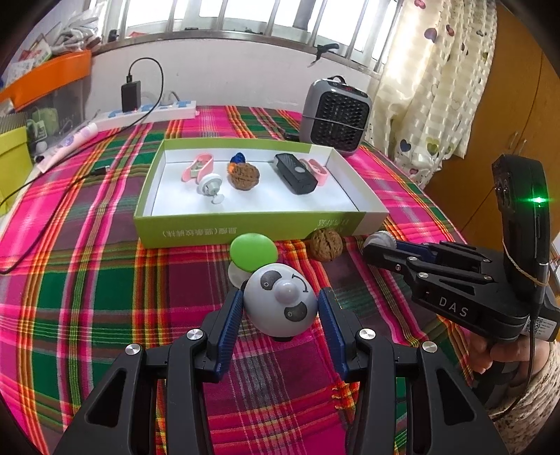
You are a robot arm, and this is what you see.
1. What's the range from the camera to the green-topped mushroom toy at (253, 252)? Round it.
~15 cm
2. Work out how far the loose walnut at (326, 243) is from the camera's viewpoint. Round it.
~18 cm
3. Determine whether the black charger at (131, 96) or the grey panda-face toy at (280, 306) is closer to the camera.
the grey panda-face toy
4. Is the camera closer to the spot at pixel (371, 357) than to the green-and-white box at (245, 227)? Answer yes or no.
yes
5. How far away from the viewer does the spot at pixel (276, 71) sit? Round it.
~49 cm
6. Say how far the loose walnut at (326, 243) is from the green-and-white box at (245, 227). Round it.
~7 cm
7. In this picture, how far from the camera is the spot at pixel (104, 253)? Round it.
~14 cm
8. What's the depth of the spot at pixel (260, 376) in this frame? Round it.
~12 cm
